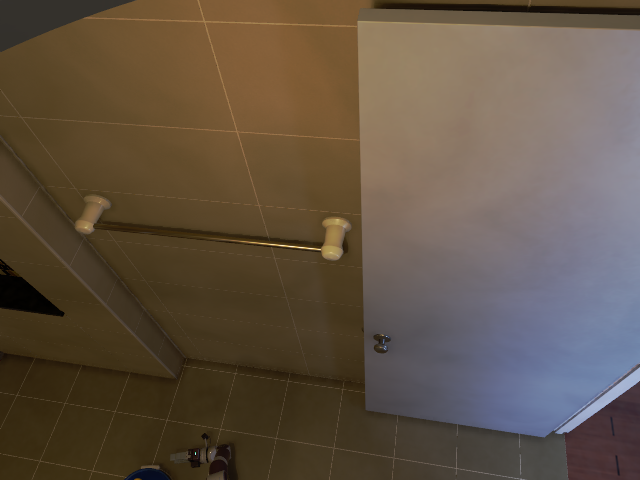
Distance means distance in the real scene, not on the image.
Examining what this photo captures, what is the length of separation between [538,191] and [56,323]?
2.179 metres

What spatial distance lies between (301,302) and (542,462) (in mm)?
1473

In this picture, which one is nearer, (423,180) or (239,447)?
(423,180)

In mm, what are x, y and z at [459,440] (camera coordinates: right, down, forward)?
(694, 998, 2530)

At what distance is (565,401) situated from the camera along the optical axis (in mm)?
2026

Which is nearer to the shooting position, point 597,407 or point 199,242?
point 199,242

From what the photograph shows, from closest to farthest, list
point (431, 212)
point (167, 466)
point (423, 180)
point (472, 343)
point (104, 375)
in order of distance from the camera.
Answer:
point (423, 180) → point (431, 212) → point (472, 343) → point (167, 466) → point (104, 375)

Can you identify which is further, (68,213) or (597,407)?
(597,407)

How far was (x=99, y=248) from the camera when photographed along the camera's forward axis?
75.68 inches

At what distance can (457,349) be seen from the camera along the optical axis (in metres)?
1.778

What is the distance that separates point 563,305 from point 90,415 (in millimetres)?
2463

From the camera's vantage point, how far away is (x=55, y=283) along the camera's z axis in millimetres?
1944

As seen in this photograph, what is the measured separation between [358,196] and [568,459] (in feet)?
6.300

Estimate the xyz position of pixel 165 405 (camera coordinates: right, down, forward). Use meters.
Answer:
(-0.835, 0.894, 2.746)

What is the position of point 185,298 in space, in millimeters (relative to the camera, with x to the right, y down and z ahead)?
(-577, 251, 2182)

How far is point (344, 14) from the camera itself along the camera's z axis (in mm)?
940

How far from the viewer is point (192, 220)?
5.377ft

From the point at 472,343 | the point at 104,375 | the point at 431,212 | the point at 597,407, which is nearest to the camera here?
the point at 431,212

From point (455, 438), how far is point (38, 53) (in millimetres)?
2375

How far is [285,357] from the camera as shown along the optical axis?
102.31 inches

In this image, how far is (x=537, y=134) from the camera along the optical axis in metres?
0.914

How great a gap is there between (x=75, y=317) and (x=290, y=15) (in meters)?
1.804

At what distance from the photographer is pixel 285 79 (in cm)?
109.2
